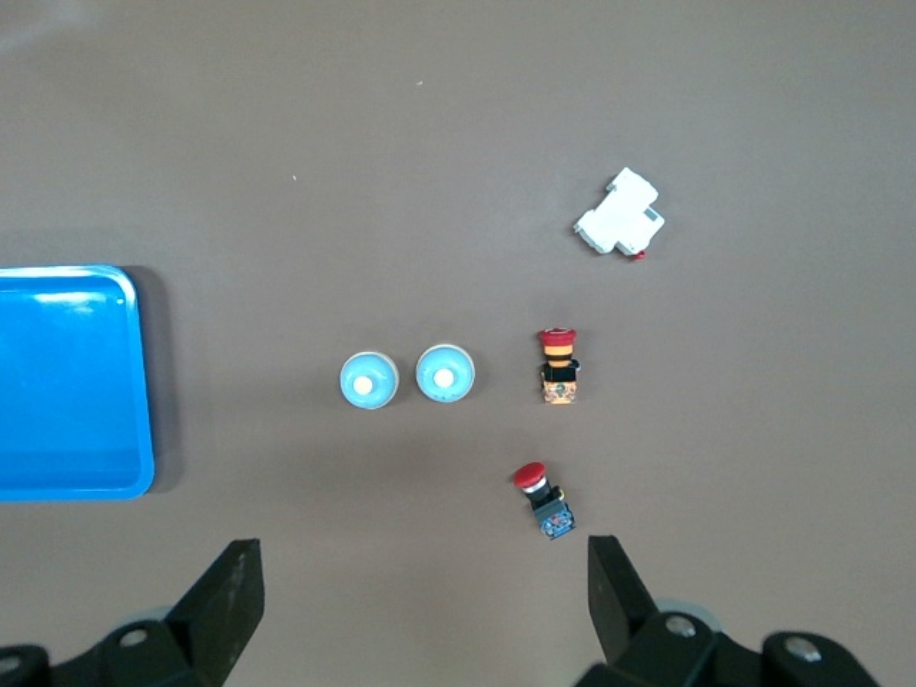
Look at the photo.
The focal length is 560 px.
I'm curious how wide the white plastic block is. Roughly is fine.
To fit around the white plastic block, the fingers should spread 3in.
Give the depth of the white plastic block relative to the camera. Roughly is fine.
In this image, the depth of the white plastic block is roughly 22in.
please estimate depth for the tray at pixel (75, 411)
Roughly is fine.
Relative to the camera, the tray at pixel (75, 411) sits at a depth of 25in.
